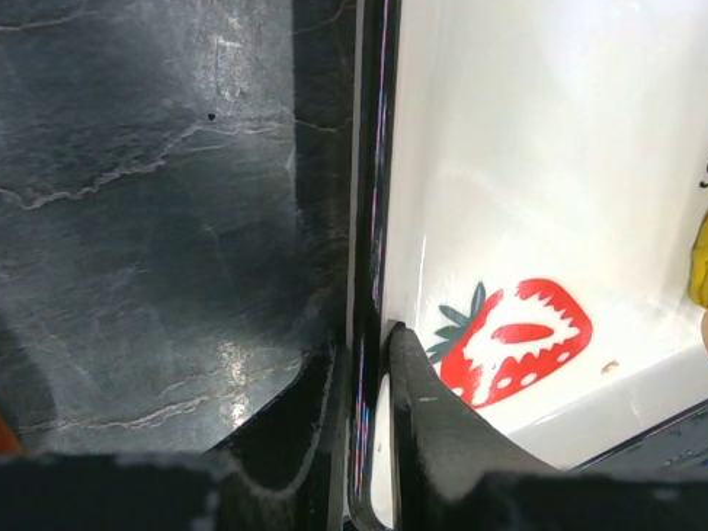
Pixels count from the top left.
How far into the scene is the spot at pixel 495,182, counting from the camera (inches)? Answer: It's about 5.7 inches away.
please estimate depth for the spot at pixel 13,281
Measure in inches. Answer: About 4.3 inches.
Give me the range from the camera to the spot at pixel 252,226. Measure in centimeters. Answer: Roughly 12.4 centimeters.
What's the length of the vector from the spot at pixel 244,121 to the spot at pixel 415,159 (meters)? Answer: About 0.038 meters.
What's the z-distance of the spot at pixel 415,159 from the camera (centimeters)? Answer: It's about 13.2 centimeters away.
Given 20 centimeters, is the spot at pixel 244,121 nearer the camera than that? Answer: Yes.
